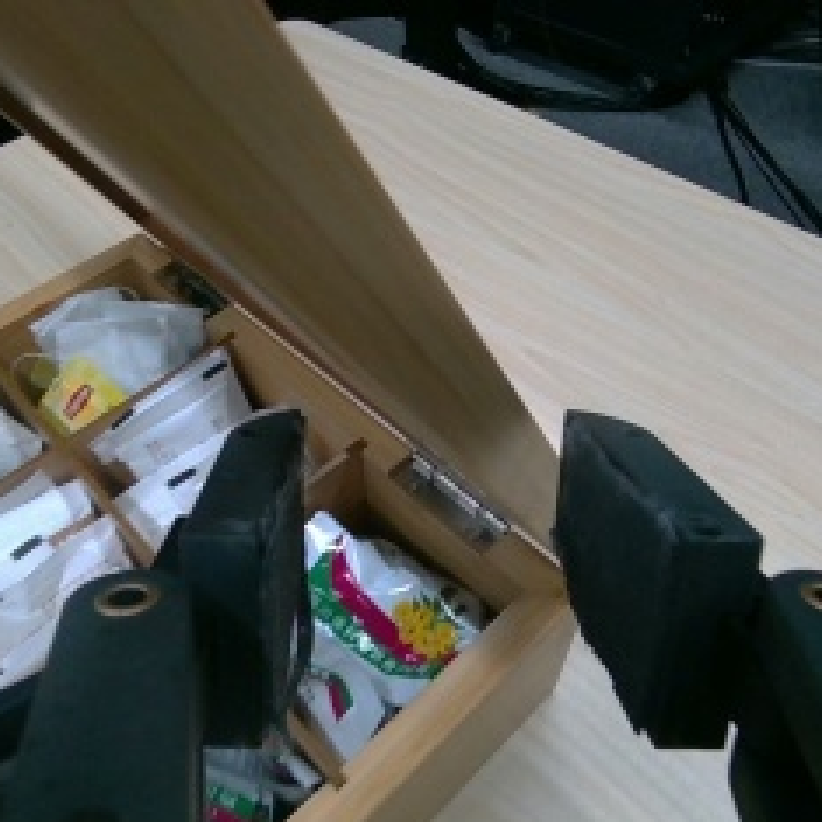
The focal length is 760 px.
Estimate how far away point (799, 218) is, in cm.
137.7
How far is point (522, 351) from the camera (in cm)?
36.3
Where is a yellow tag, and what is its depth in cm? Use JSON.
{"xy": [82, 393], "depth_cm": 27.7}
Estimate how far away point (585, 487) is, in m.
0.086
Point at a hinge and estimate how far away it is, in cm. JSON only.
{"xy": [421, 477], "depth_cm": 23.0}
